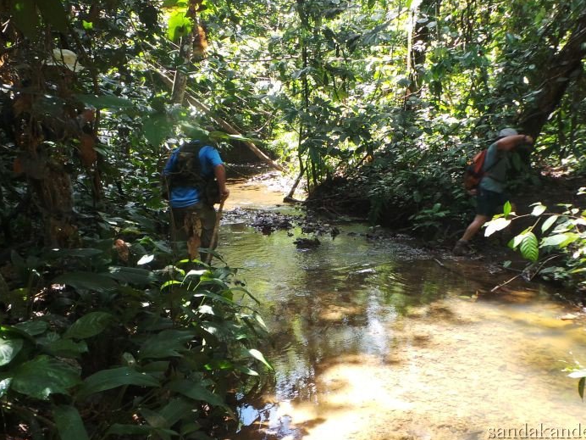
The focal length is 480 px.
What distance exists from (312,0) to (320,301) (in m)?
6.04

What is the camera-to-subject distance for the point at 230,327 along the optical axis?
320 cm

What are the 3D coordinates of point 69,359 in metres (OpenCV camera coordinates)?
(-1.10, 0.69, 2.43)

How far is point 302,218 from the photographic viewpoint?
985 cm

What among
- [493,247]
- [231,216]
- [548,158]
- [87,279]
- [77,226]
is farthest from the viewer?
[231,216]

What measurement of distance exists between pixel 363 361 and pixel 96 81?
8.79ft

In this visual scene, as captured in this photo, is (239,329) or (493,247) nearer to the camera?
(239,329)

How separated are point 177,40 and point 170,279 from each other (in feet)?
12.8

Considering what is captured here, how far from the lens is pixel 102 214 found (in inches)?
157

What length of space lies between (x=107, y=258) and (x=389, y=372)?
2.11m

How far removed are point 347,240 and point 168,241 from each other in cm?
374

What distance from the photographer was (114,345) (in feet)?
9.45

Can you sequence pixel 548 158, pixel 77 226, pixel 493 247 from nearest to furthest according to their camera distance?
1. pixel 77 226
2. pixel 493 247
3. pixel 548 158

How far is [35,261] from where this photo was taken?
2947 mm

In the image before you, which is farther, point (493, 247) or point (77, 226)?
point (493, 247)

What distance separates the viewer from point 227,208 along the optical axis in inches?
442

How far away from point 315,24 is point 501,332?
6.83 meters

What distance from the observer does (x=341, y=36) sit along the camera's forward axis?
8884mm

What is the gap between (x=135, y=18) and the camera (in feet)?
18.1

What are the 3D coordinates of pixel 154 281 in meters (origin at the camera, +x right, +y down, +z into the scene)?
(-0.95, 0.43, 3.36)

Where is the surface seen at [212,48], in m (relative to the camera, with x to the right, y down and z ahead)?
(-1.32, -2.84, 8.07)

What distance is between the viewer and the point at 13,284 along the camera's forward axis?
3.25 metres

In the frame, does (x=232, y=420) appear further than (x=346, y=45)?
No
